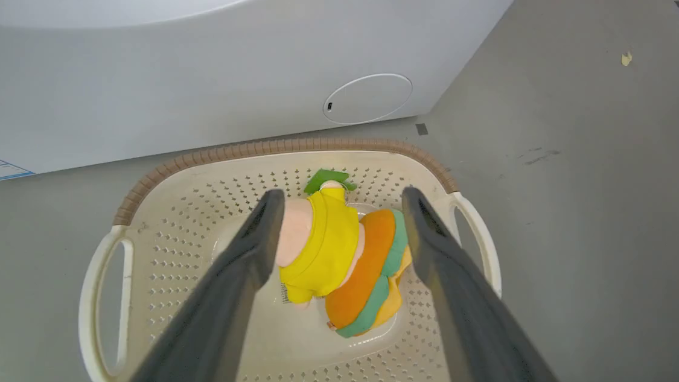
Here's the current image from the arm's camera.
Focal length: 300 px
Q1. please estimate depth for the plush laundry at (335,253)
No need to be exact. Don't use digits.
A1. thirty centimetres

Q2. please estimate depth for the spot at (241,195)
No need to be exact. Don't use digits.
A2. thirty-four centimetres

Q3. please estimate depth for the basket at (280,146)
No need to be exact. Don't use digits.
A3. twenty-seven centimetres

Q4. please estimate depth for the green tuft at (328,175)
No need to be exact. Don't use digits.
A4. thirty-three centimetres

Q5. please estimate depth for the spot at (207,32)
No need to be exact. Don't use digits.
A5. twenty-two centimetres

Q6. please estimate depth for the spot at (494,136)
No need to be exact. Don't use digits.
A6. forty-eight centimetres

